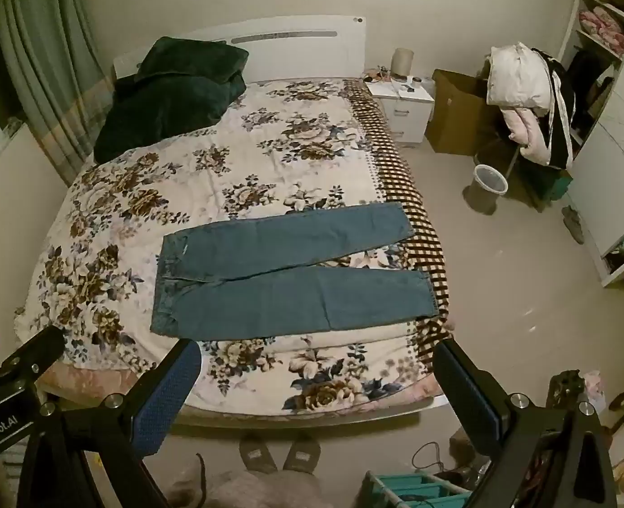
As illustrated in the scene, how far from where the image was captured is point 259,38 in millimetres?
1313

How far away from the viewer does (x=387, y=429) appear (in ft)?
3.075

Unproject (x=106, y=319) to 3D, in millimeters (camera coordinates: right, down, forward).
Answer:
(-677, 209, 709)

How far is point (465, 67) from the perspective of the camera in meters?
1.500

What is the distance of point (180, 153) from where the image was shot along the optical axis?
1109 mm

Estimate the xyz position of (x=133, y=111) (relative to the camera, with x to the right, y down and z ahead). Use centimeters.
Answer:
(-95.4, -76.1, 111.3)

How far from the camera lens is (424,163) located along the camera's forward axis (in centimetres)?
175.3

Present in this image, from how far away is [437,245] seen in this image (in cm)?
84.5

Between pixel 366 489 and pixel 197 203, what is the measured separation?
1279mm

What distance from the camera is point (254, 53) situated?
1368mm

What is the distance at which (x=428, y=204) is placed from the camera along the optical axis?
1561 mm

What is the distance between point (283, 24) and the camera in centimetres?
125.7

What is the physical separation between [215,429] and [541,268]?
2015mm

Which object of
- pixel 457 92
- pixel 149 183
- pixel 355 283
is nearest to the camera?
pixel 355 283

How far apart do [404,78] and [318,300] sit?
1.681m

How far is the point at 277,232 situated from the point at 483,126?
169.6 cm

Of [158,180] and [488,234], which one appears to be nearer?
[158,180]

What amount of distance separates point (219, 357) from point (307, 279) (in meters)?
0.329

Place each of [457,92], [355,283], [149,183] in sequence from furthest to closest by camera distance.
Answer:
[457,92] → [149,183] → [355,283]

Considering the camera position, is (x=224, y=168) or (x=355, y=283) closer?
(x=355, y=283)

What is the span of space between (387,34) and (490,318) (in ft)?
5.994

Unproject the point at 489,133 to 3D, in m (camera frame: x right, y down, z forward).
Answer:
(1.290, -0.883, 1.582)
